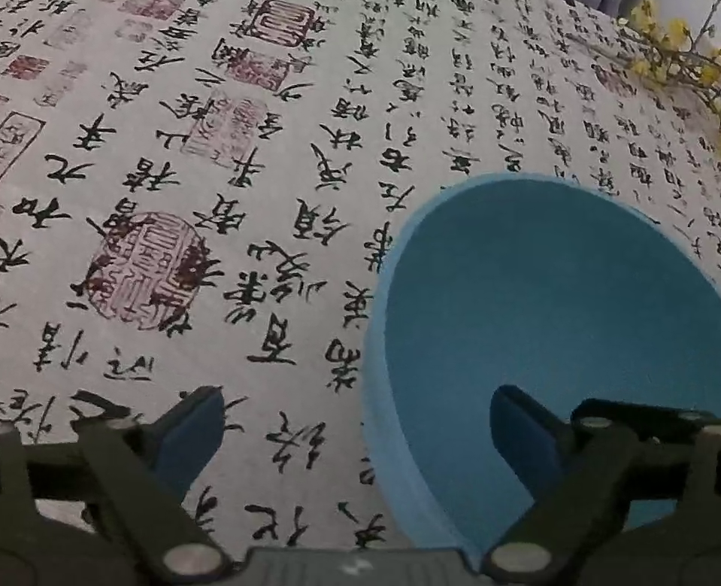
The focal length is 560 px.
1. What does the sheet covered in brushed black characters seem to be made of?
Cloth or paper
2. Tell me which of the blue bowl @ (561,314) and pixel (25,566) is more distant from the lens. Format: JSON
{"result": "blue bowl @ (561,314)"}
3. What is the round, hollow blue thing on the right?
Bowl
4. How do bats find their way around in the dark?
Many bats make high-pitched calls and listen for the echoes.
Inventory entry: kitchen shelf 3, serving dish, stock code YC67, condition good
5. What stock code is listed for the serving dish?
YC67
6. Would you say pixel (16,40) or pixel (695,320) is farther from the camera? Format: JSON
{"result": "pixel (16,40)"}
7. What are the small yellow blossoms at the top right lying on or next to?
The surface with black writing
